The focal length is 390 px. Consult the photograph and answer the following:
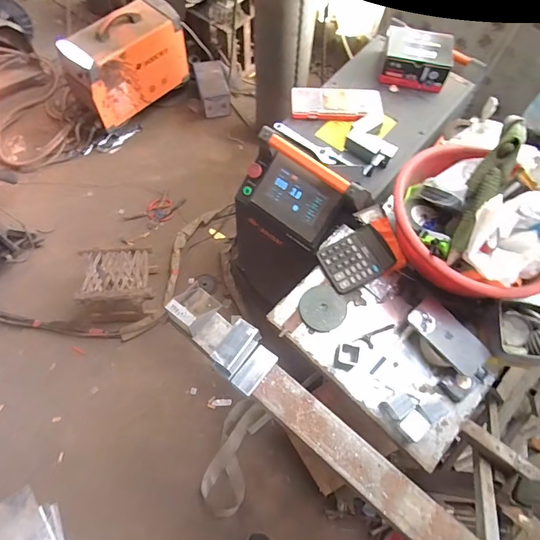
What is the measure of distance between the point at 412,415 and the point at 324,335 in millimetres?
224

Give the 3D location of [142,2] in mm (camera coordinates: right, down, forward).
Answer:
(-552, -1159, 1707)

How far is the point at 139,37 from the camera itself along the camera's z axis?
167.3 centimetres

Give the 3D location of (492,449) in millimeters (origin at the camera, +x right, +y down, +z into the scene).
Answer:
(447, 361, 790)

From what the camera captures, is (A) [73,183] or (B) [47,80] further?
(B) [47,80]

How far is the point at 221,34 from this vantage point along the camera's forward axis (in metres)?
2.103

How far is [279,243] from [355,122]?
38.4 cm

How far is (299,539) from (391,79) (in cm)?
144.7

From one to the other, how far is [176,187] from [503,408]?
1.543 meters

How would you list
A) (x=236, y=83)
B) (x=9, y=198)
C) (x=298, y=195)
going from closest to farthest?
1. (x=298, y=195)
2. (x=9, y=198)
3. (x=236, y=83)

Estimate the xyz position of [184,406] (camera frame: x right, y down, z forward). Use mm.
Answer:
(-307, 492, 1417)

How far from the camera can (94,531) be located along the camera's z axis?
1.283 metres

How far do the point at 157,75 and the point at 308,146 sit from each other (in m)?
1.189

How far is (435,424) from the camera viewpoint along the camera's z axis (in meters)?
0.775

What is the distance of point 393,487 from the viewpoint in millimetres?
645

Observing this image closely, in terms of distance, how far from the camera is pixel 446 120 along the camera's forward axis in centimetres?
112.3

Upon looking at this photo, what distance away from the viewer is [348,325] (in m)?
0.846

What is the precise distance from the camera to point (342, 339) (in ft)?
2.733

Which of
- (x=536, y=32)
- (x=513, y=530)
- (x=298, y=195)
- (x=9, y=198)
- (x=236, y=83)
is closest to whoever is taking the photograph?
(x=298, y=195)

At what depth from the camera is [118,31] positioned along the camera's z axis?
1.659 meters

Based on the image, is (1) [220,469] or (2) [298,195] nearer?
(2) [298,195]

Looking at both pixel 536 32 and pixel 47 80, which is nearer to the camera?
pixel 536 32

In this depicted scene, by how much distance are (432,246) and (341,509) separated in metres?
0.934
